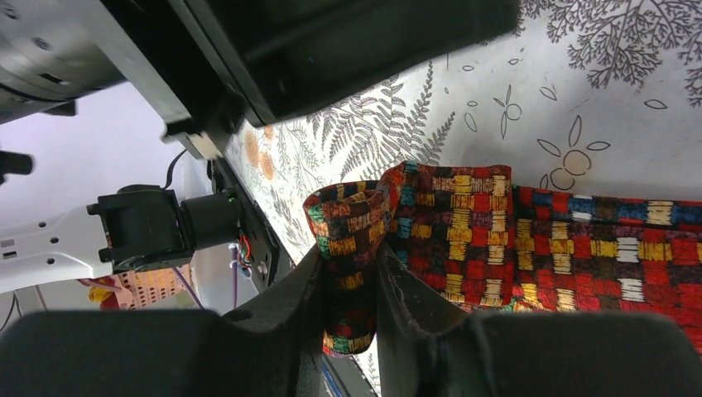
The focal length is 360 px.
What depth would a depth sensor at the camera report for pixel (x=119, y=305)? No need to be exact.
I'd say 32 inches.

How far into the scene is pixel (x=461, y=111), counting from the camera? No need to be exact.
Estimated at 6 inches.

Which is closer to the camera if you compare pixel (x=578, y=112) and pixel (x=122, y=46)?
Pixel (x=122, y=46) is the nearer one.

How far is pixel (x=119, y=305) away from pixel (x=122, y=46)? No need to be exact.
About 35 inches.

